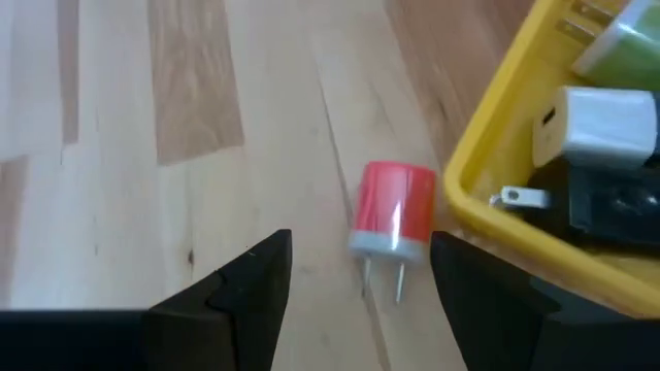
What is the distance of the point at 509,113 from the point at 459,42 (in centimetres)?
4.7

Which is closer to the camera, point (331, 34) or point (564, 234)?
point (564, 234)

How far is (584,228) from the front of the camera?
108mm

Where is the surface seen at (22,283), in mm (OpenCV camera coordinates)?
(-148, 46, 159)

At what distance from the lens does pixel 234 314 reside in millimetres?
61

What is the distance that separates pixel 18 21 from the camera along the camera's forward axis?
20.9 centimetres

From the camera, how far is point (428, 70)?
166 mm

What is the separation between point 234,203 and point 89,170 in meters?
0.08

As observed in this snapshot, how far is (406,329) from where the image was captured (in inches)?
5.33

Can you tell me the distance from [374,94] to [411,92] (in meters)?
0.02

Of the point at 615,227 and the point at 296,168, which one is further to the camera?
the point at 296,168

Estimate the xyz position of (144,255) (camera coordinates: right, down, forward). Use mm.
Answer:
(-87, 31, 157)

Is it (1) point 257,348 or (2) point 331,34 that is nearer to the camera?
(1) point 257,348

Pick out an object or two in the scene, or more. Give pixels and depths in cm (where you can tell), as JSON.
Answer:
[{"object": "red plug", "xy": [395, 209], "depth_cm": 12.4}, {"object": "yellow tray", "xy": [485, 201]}, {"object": "bare table", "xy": [123, 206], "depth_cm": 16.5}]

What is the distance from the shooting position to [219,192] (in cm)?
16.1

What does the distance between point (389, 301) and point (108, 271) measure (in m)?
0.13

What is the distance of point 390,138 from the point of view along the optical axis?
15.9 cm

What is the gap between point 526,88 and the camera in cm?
15.4
